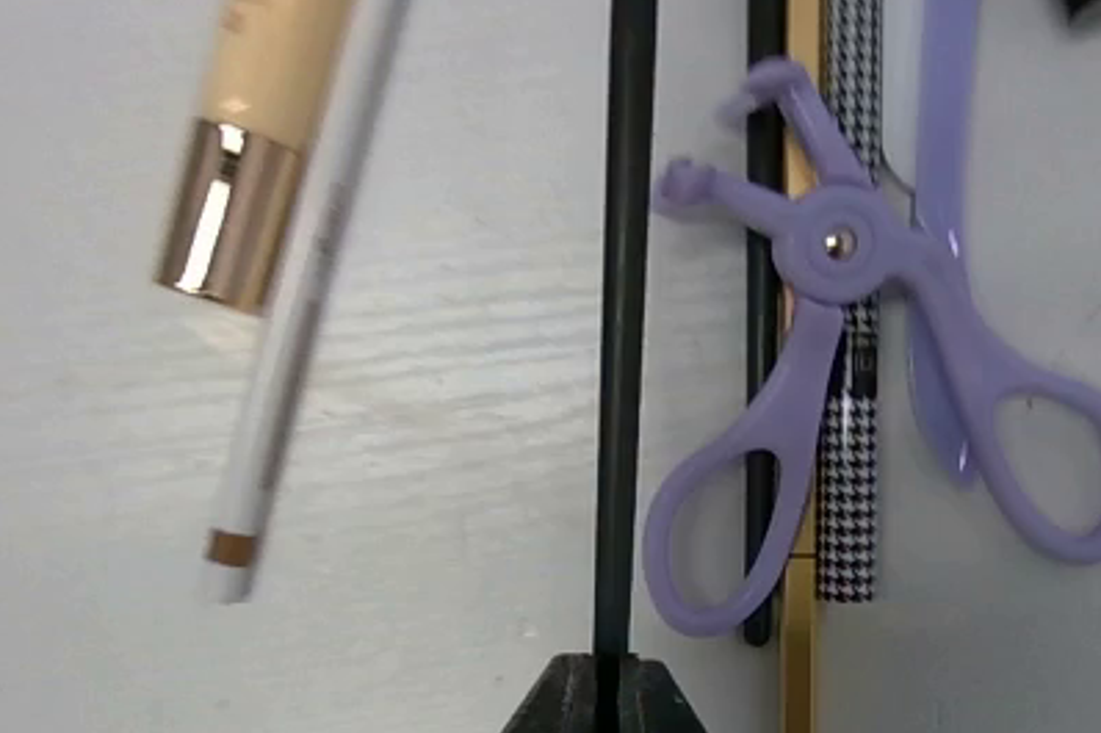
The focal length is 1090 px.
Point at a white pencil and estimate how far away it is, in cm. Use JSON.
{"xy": [319, 211], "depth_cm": 18.8}
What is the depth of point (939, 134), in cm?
18.1
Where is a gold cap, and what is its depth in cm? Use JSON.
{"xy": [239, 178], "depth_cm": 18.0}
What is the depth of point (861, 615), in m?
0.190
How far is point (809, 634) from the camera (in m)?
0.185
